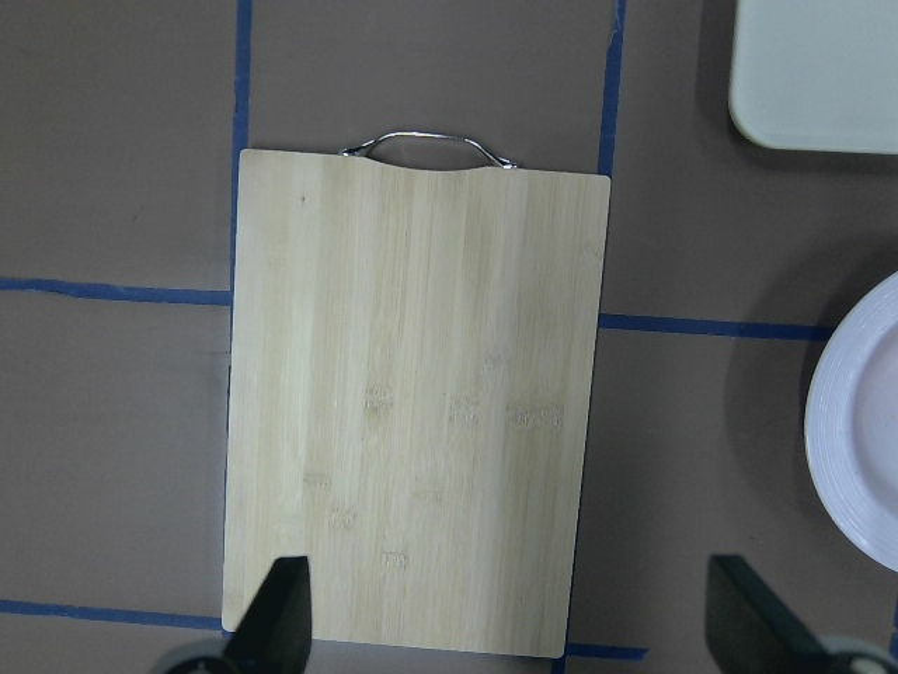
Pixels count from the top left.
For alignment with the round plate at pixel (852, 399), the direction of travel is right.
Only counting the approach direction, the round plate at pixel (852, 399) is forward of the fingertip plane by 10.1 inches.
